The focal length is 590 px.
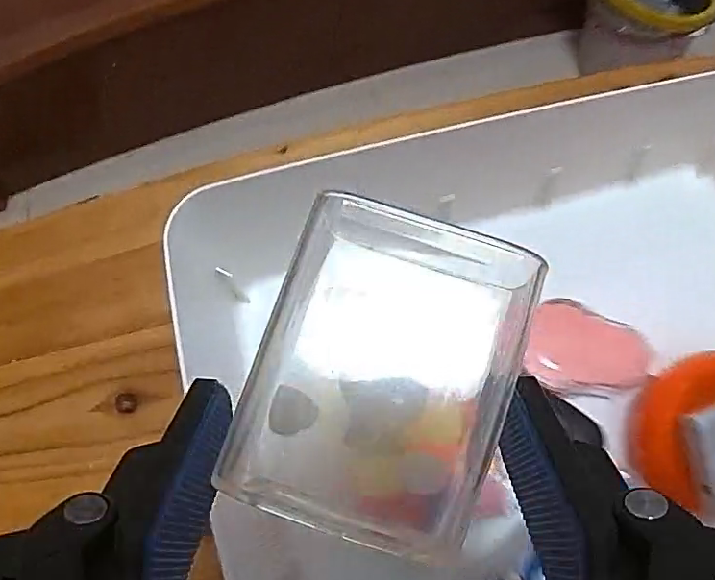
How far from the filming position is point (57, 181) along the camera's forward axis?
45.31 inches

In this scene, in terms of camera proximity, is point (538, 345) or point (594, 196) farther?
point (594, 196)

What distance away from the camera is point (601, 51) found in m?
1.016

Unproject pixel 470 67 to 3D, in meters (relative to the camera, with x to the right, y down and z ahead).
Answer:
(0.242, -0.472, 1.181)

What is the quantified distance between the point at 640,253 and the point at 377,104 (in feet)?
3.075

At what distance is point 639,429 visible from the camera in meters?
0.246

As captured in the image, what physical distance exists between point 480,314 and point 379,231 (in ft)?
0.083

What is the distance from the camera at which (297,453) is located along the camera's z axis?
4.22 inches

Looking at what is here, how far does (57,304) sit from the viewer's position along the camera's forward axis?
0.315 m

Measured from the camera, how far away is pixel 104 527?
0.073 metres

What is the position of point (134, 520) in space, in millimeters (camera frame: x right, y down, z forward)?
(-32, 34, 76)

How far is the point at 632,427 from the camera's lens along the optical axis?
258 millimetres

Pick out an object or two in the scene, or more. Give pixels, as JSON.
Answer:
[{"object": "clear rectangular plastic box", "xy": [383, 382]}]

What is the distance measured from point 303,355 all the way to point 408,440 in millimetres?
25

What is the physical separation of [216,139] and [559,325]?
1.016m

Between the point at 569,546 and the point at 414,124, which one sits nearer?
the point at 569,546

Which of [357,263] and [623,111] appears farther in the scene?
[623,111]

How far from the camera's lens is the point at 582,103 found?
241 millimetres
